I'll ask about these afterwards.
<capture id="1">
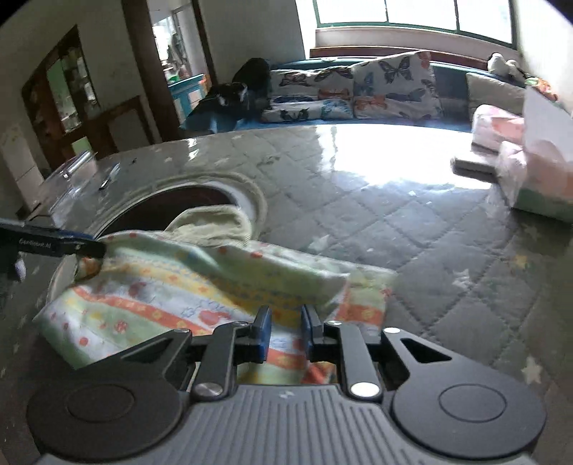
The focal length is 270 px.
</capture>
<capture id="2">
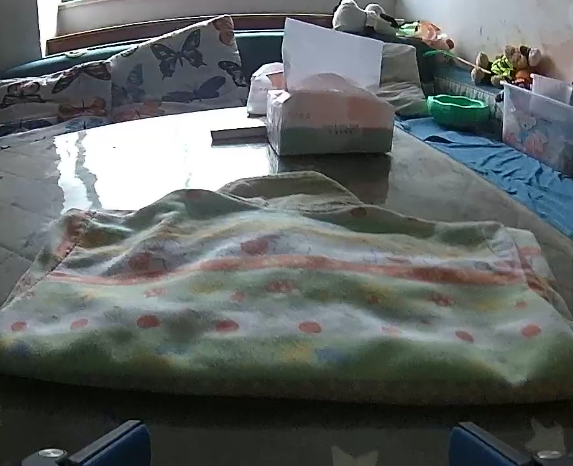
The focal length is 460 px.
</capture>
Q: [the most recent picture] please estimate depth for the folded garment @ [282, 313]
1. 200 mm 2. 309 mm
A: 1.
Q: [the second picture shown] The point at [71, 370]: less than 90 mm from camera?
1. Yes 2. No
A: 2.
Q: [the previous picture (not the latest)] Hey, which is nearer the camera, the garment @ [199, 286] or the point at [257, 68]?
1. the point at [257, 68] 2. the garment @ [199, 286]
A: 2.
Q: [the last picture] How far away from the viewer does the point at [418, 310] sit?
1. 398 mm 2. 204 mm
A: 2.
